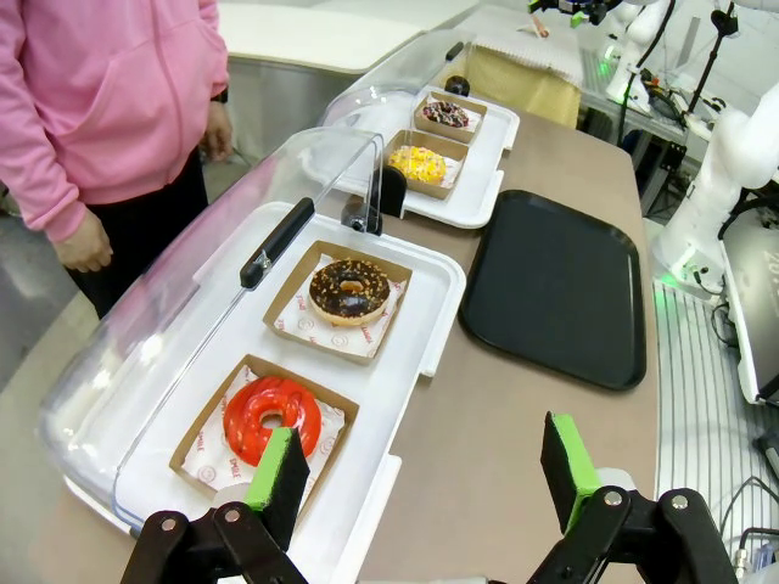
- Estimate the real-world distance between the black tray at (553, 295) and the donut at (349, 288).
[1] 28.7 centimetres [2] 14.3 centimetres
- 1
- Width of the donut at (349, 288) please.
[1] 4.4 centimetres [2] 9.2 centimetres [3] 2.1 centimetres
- 2
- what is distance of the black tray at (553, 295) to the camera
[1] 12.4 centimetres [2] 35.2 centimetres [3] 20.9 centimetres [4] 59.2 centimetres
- 4
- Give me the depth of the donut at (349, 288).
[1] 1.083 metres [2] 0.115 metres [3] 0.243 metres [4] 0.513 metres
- 4
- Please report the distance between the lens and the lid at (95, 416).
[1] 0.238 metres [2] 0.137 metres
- 1
